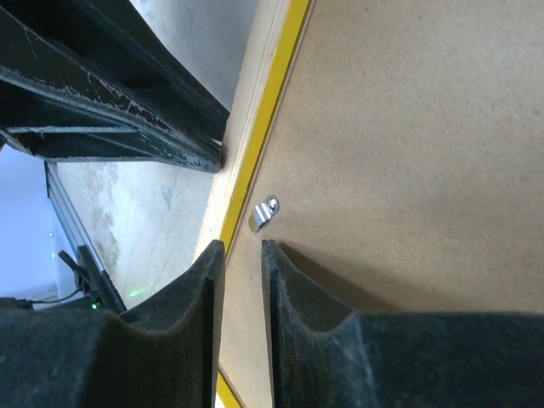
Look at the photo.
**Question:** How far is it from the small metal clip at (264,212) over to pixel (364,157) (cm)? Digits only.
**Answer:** 5.3

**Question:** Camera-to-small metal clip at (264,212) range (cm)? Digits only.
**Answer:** 15.4

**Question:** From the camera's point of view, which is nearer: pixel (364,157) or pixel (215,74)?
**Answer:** pixel (364,157)

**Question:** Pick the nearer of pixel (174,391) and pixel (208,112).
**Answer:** pixel (174,391)

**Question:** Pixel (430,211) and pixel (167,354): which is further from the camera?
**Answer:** pixel (430,211)

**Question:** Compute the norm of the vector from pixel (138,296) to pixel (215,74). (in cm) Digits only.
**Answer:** 23.6

